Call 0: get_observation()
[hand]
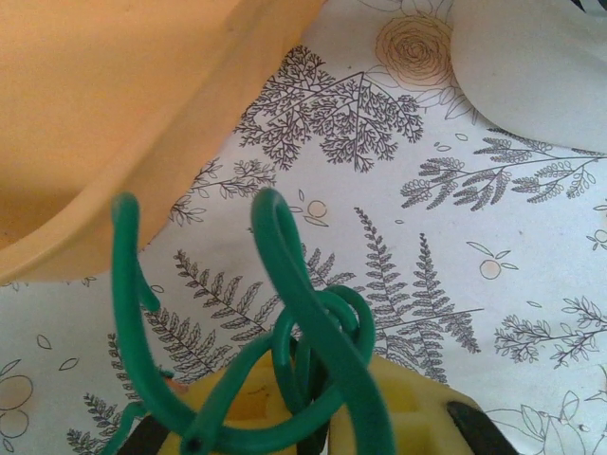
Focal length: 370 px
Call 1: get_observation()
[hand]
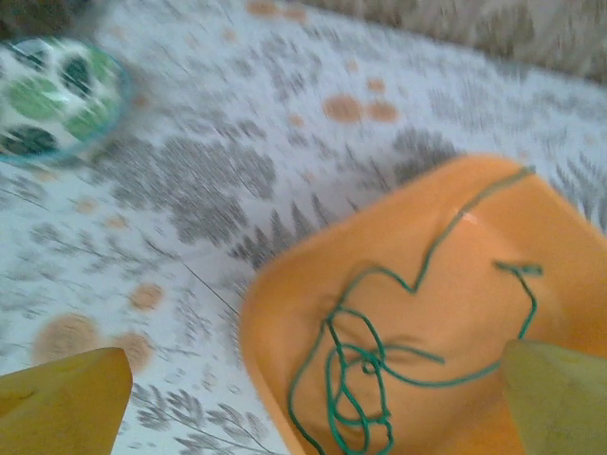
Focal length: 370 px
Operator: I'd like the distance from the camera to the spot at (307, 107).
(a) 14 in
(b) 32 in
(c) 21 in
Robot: (a) 14 in
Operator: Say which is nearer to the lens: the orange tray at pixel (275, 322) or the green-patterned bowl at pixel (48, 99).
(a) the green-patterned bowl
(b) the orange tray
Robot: (b) the orange tray
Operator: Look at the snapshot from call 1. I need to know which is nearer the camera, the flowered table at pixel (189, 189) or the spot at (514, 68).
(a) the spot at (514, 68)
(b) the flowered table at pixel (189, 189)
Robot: (b) the flowered table at pixel (189, 189)
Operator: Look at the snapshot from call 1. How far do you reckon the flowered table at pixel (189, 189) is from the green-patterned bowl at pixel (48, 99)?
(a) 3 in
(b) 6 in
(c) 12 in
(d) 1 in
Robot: (b) 6 in
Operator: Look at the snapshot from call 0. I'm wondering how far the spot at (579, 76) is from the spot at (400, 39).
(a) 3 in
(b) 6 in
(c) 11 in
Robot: (a) 3 in
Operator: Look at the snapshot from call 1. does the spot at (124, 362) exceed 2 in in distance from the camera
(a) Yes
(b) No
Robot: (a) Yes
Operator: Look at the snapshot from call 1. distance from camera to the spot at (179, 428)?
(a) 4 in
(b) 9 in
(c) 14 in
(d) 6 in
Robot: (b) 9 in
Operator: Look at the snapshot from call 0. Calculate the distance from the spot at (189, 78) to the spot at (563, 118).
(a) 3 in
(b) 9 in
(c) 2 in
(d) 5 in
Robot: (d) 5 in
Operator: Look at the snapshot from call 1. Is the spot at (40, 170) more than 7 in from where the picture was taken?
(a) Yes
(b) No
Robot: (a) Yes
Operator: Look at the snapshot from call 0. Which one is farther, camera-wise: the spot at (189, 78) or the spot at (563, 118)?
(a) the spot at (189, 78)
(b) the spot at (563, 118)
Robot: (b) the spot at (563, 118)
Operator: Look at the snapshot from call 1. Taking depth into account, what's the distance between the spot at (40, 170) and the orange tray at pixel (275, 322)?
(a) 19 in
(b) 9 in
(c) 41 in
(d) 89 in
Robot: (b) 9 in
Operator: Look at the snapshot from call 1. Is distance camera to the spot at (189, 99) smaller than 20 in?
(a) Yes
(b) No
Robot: (a) Yes
